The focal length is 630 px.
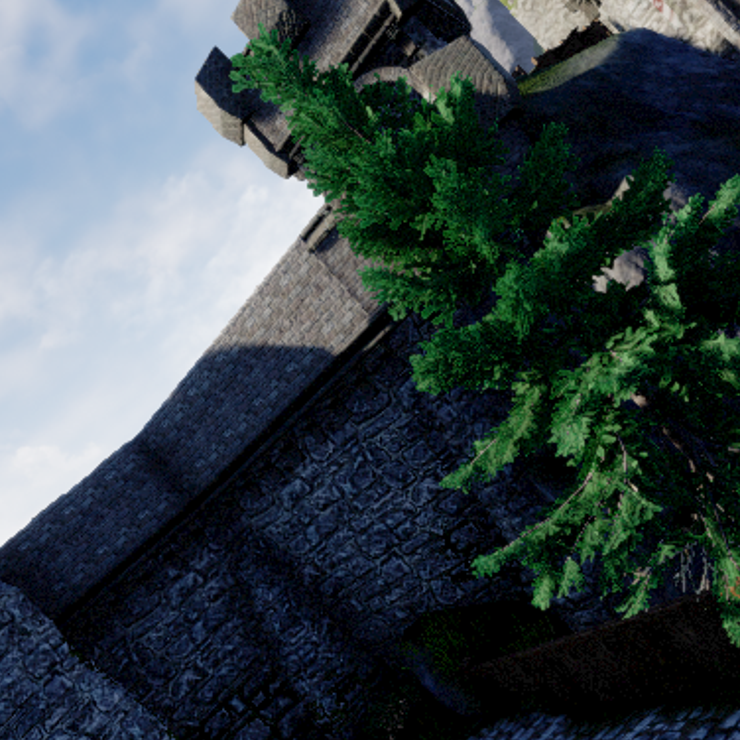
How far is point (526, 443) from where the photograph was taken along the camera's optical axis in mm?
9297

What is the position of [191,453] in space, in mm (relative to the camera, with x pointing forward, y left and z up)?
(17585, 5150, -2456)

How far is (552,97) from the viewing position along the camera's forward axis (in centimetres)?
1487

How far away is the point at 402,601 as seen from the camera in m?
16.8

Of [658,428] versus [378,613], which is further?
[378,613]

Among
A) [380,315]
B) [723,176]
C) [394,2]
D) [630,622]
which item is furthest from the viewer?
[394,2]

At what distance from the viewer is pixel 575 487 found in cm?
976

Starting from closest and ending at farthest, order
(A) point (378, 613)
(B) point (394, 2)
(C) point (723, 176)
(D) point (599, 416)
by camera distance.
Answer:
(D) point (599, 416) → (C) point (723, 176) → (B) point (394, 2) → (A) point (378, 613)

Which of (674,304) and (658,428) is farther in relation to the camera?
(658,428)

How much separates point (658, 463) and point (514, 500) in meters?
6.67

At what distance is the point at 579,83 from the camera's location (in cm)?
1478

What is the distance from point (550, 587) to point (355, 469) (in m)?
9.89

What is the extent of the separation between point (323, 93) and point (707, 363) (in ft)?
19.5

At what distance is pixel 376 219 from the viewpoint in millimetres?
8385

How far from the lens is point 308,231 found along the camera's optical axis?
1428 cm

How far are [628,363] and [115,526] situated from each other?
51.3 ft

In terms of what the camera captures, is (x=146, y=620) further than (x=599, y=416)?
Yes

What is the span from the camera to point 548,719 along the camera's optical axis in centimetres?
1144

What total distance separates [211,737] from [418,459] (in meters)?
10.3

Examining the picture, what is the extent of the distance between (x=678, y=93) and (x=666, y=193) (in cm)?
364

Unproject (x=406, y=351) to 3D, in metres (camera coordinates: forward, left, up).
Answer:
(14.73, -0.79, 0.37)

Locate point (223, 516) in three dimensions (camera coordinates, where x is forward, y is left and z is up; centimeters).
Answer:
(1847, 447, -449)

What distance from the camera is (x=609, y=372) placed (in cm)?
663
